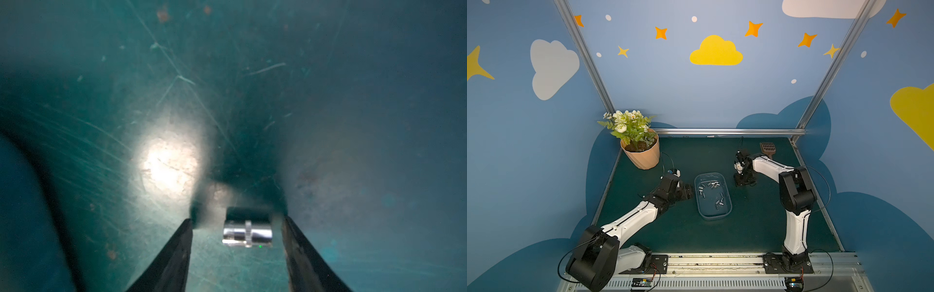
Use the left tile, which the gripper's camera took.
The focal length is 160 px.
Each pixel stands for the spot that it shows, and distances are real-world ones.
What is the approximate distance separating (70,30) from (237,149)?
84 millimetres

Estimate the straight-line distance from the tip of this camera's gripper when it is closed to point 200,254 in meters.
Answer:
0.029

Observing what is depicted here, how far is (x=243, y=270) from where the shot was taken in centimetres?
10.8

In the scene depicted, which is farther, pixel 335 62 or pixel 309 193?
pixel 309 193

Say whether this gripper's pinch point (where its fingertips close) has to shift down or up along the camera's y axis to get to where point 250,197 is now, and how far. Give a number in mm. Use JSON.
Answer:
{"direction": "up", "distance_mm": 22}

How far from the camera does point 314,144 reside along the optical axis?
0.079 metres

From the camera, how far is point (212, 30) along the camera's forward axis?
6.5 centimetres

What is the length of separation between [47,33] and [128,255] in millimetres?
119

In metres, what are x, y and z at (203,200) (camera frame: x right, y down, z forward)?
(-0.016, 0.031, 0.092)

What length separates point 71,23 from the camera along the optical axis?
6.6 cm

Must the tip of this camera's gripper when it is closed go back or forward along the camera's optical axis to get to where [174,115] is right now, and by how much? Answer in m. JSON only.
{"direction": "back", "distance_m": 0.018}

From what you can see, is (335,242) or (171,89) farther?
(335,242)

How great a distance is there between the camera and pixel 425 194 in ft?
0.280

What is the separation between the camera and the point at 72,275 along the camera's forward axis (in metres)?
0.116

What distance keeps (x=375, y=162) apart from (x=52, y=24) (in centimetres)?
15.4

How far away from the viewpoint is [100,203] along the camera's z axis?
9.5 centimetres

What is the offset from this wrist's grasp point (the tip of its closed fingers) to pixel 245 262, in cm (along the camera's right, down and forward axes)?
(0.8, 2.3, 1.1)

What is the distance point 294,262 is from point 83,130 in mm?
120

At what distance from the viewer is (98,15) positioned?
0.213ft

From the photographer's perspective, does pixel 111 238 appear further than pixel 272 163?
Yes

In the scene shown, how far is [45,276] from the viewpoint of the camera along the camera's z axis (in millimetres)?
91

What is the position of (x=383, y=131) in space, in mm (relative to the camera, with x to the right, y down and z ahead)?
(70, -4, 75)

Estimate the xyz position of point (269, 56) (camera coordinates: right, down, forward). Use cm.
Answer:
(1.5, -3.3, 6.7)

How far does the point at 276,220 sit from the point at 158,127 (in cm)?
8.0

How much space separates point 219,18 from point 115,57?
4.7 cm
